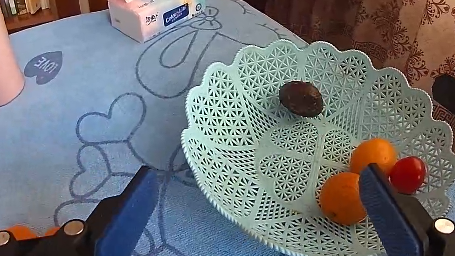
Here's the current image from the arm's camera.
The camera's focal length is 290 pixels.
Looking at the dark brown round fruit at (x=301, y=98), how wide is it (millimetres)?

About 42 millimetres

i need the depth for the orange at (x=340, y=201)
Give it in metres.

About 0.174 metres

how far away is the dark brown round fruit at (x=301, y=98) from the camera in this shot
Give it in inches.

About 10.2 inches

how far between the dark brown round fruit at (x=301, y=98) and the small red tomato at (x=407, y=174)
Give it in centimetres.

About 11.6 centimetres

